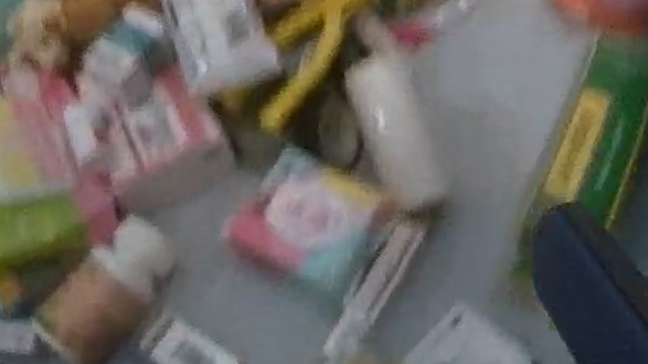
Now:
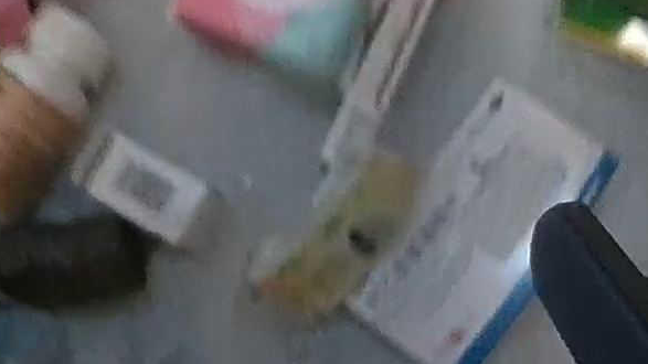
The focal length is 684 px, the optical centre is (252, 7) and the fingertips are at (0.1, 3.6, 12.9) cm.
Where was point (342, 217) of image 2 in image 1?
out of view
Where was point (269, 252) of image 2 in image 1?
out of view
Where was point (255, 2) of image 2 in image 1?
[286, 237]
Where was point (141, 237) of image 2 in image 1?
out of view
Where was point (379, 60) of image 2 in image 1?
[373, 284]
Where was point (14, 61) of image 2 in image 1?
[103, 254]
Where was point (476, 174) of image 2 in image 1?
out of view
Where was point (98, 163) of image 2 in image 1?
[160, 337]
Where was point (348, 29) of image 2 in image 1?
[353, 261]
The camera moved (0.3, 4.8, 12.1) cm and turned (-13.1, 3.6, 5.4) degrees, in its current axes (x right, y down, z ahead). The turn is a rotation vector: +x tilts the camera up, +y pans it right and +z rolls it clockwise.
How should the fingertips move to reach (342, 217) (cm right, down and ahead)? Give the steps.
In image 1: out of view, so can't triangulate
Depth ≈ 24.8 cm
Right of the camera ≈ 3.4 cm
Down from the camera ≈ 7.9 cm
From the fingertips = (right, down, depth) - fingertips = (3.4, 7.9, 24.8) - (0.1, 3.6, 12.9) = (3.3, 4.3, 11.9) cm
If I closed now, would that point be between the fingertips? no
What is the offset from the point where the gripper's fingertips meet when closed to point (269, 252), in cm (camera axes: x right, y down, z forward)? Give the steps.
In image 1: out of view, so can't triangulate
Depth ≈ 24.6 cm
Right of the camera ≈ 0.6 cm
Down from the camera ≈ 9.2 cm
From the fingertips = (right, down, depth) - fingertips = (0.6, 9.2, 24.6) - (0.1, 3.6, 12.9) = (0.5, 5.6, 11.7) cm
If I closed now, would that point be between the fingertips? no
